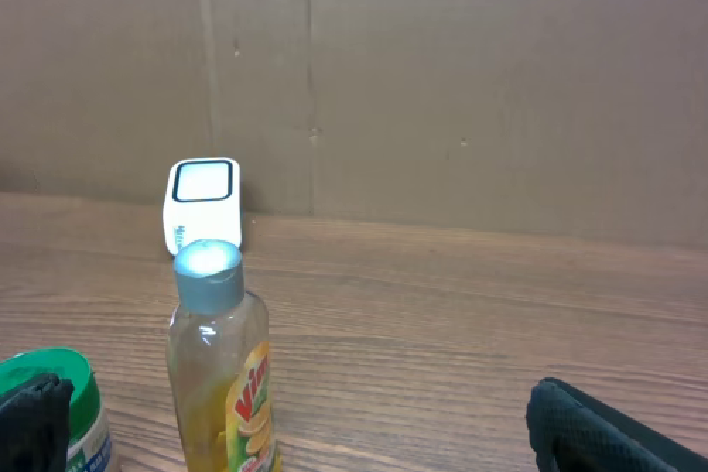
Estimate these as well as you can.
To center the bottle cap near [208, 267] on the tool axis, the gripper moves 0.05 m to the left and 0.03 m down.
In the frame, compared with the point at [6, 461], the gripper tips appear higher.
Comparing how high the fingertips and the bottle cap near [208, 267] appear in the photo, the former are lower.
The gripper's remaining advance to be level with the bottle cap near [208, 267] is 0.11 m.
